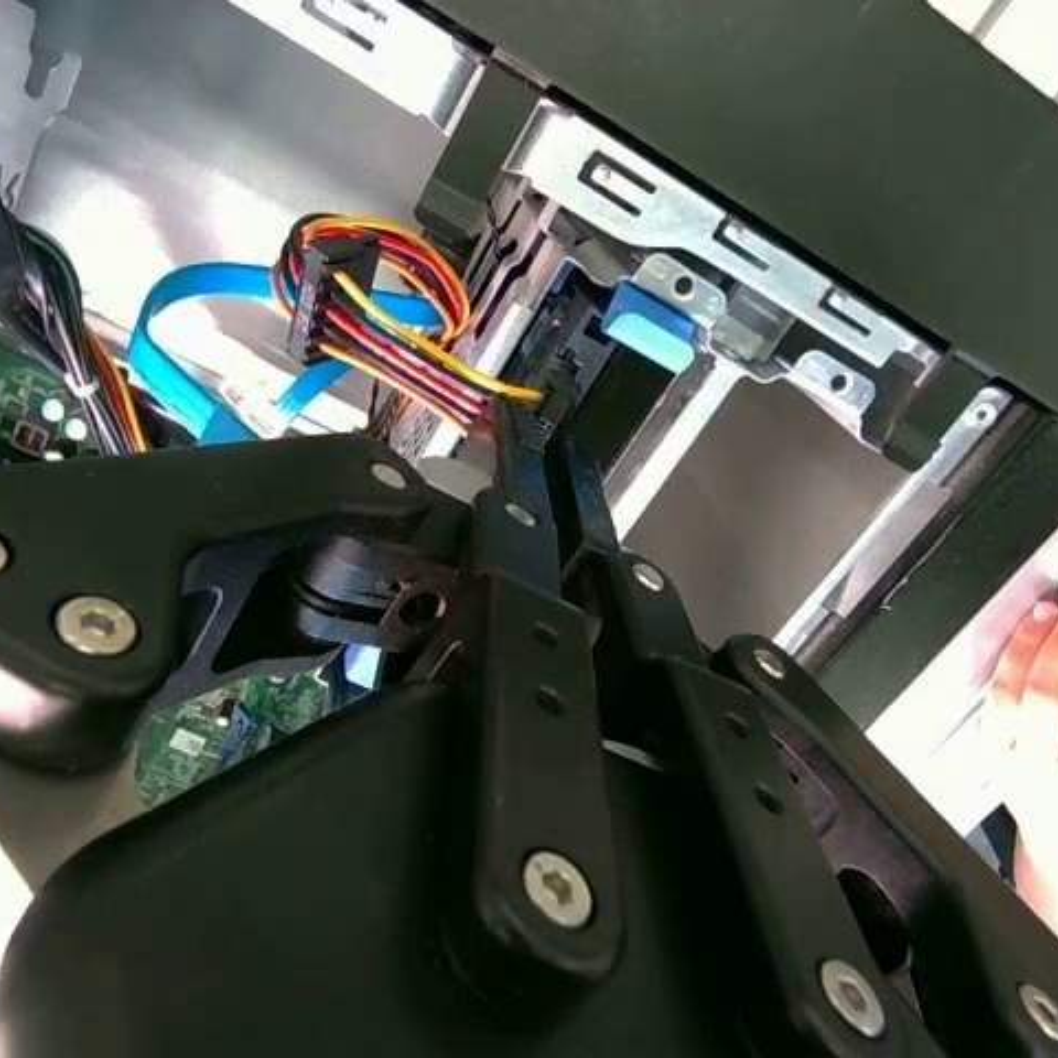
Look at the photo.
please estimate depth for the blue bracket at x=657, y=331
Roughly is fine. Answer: 151 mm
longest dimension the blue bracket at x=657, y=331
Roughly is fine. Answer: 17 mm
